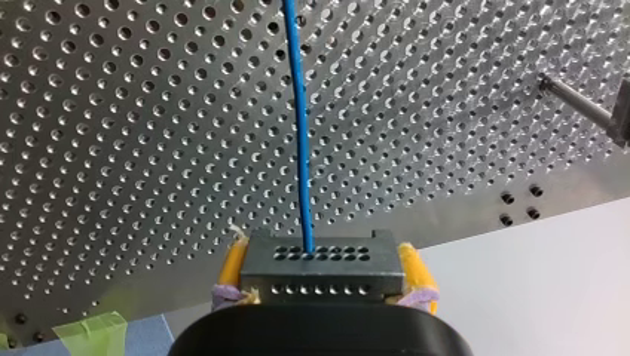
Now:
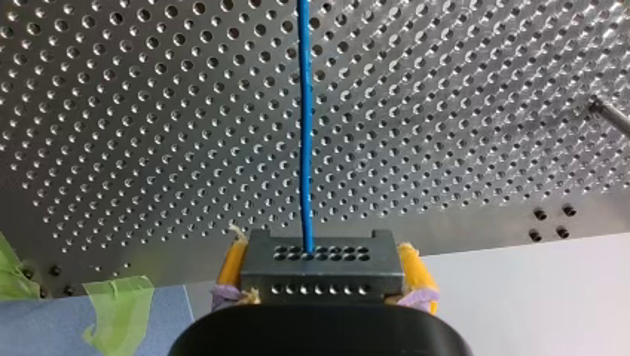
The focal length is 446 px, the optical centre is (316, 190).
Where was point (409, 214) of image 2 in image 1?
[396, 209]
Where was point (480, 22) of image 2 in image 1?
[441, 8]
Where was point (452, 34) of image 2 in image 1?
[414, 23]
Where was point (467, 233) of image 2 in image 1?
[452, 224]
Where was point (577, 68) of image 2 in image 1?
[544, 44]
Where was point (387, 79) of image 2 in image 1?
[355, 76]
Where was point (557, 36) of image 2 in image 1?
[520, 13]
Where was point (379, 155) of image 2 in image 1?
[358, 153]
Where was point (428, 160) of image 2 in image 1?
[405, 155]
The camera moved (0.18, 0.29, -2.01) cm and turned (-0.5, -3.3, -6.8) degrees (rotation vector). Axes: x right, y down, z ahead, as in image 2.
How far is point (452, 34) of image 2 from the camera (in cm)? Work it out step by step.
Same point in image 1: (414, 23)
Lens distortion: small
With the camera's turn undone = (414, 23) rotated by (0.5, 3.3, 6.8) degrees = (461, 30)
Shift in x = 461 - 452 = 9 px, too small to triangulate
Depth by eye ≈ 34.5 cm
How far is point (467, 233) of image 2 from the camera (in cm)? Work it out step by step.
Same point in image 1: (452, 224)
Lens distortion: small
With the camera's turn undone = (452, 224) rotated by (0.5, 3.3, 6.8) degrees = (476, 238)
Shift in x = 476 - 467 = 9 px, too small to triangulate
Depth by eye ≈ 47.0 cm
